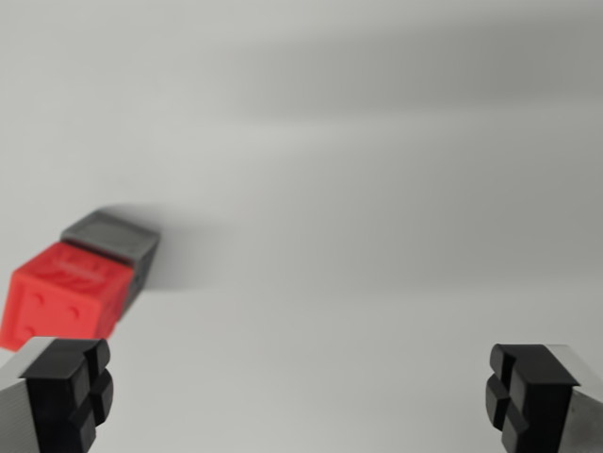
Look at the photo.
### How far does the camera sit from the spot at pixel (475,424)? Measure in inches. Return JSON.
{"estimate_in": 17.0}

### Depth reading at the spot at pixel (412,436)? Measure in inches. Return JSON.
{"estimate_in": 17.2}

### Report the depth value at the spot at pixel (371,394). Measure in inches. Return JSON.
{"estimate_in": 16.7}

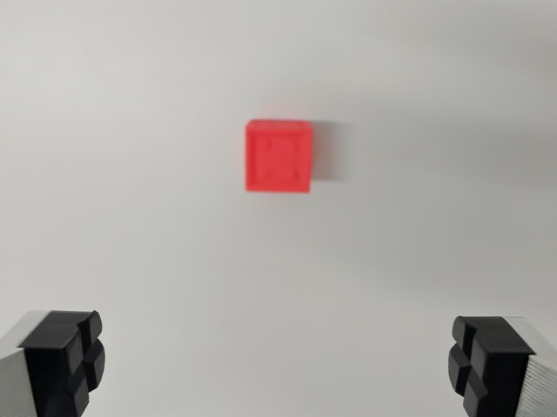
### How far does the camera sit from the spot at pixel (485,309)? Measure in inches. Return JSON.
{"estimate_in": 17.7}

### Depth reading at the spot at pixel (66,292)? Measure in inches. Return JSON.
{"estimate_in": 17.5}

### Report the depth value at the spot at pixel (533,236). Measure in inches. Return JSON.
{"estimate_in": 16.8}

